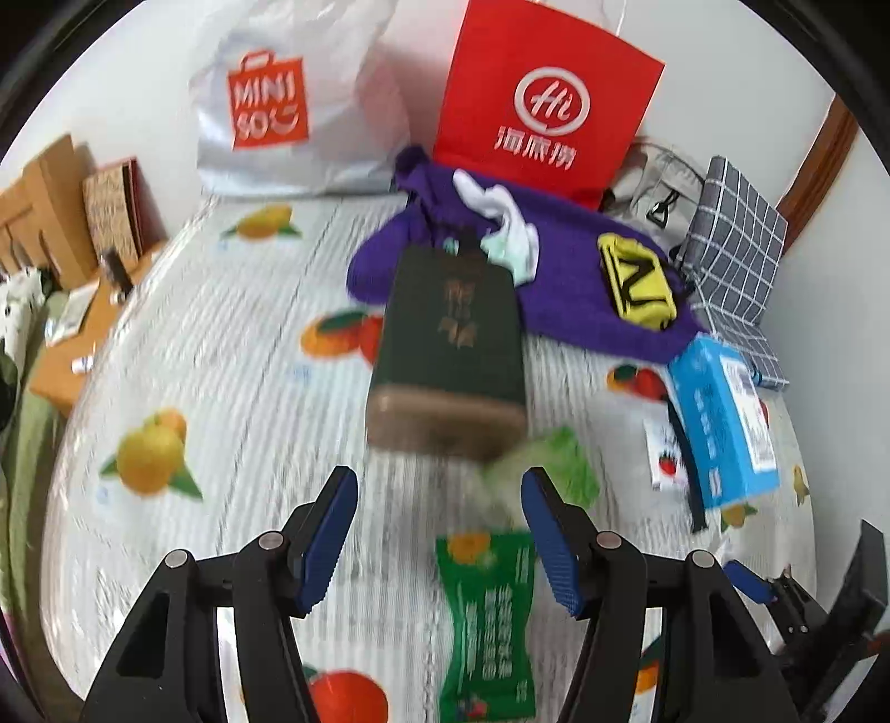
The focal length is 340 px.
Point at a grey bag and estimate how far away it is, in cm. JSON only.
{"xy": [651, 184], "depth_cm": 34.0}
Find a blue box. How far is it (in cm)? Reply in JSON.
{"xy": [723, 423], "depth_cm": 21.4}
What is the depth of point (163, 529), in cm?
14.1
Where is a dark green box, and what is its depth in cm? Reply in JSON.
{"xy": [451, 345], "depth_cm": 17.2}
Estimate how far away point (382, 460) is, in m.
0.199
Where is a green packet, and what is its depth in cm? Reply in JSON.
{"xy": [490, 618], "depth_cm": 14.9}
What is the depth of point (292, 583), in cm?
6.3
